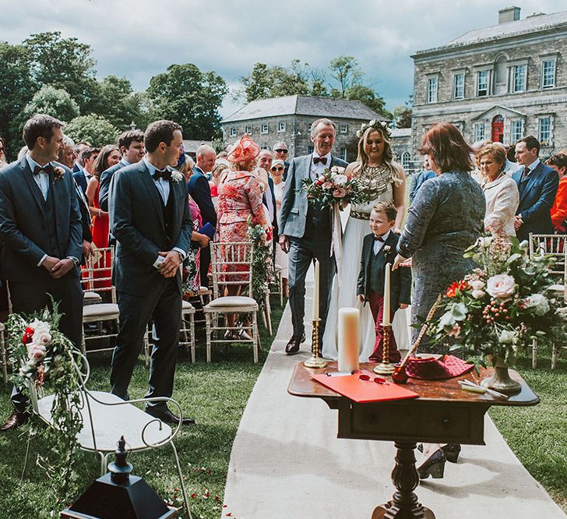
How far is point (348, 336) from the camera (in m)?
3.25
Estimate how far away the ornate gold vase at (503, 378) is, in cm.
299.4
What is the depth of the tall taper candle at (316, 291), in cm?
338.7
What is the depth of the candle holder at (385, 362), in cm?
329.7
